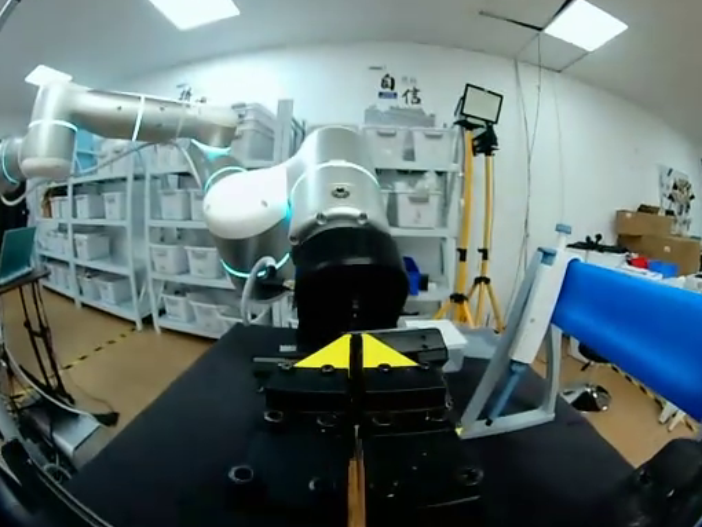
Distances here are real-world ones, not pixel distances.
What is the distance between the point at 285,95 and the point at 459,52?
1.653 metres

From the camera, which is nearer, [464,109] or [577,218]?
[464,109]

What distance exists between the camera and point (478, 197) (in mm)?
2197

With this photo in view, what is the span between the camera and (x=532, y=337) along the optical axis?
240 mm

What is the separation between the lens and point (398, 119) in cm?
214.7

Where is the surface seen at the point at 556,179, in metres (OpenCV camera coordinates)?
(1.956, -0.743, 2.167)

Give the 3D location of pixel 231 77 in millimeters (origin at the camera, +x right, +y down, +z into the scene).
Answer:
(-1153, -1719, 2168)

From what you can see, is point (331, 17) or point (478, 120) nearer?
point (478, 120)

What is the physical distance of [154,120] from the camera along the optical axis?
1.394 feet

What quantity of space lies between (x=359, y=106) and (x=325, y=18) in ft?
2.765

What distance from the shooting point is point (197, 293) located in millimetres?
2175

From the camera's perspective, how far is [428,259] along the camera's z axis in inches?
91.77

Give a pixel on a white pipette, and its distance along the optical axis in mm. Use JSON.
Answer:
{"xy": [534, 303], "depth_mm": 240}

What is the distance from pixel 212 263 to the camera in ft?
6.363

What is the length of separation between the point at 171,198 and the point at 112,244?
4.898 feet

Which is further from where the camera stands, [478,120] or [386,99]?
[386,99]

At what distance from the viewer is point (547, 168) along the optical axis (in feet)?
7.076

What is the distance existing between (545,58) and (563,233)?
297.0 cm
